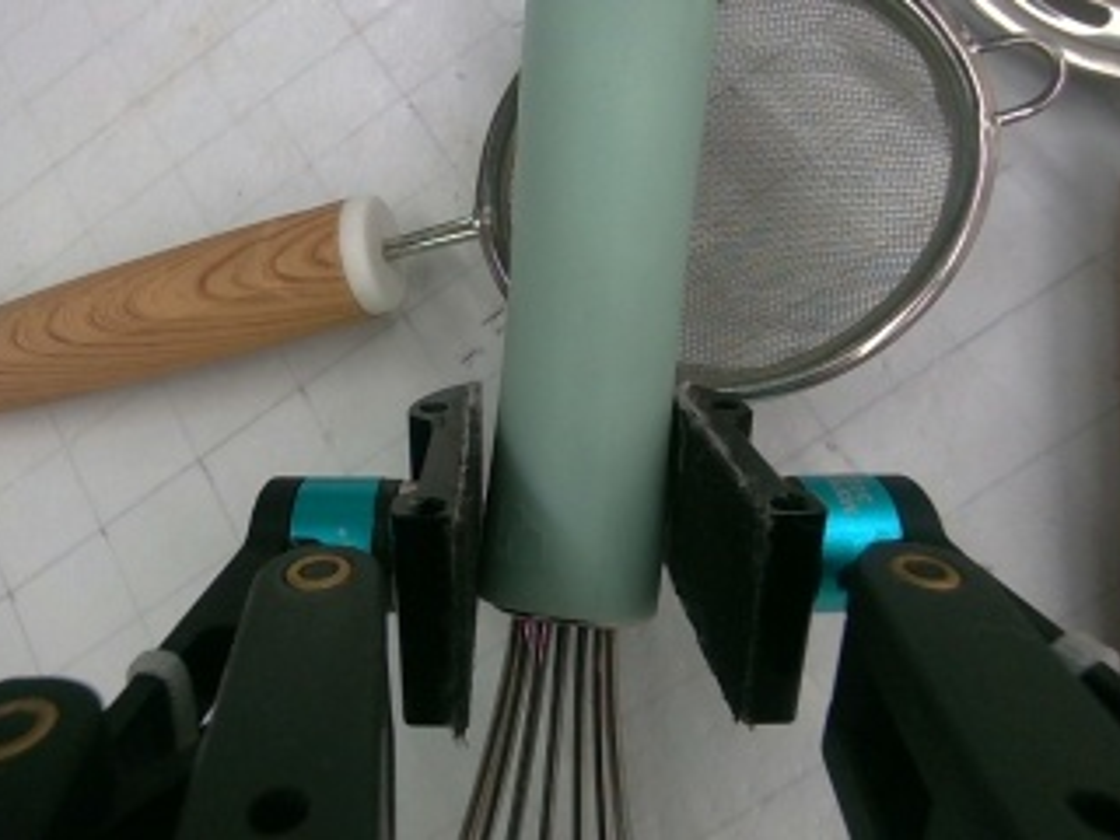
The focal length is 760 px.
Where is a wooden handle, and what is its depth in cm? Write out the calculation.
Pixel: (243, 288)
Endpoints: (86, 276), (116, 384)
Apparent size = sqrt((116 - 86)**2 + (384 - 276)**2) = 112 px
Real size ~ 1.9 cm
Depth = focal length * real size / apparent size = 760 * 1.9 / 112 = 12.9 cm
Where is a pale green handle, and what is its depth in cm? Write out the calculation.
Pixel: (614, 75)
Endpoints: (513, 301), (681, 315)
Apparent size = sqrt((681 - 513)**2 + (315 - 301)**2) = 169 px
Real size ~ 2.0 cm
Depth = focal length * real size / apparent size = 760 * 2.0 / 169 = 9.0 cm
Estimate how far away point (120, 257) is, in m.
0.16
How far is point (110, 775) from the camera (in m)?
0.06
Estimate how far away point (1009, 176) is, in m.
0.12
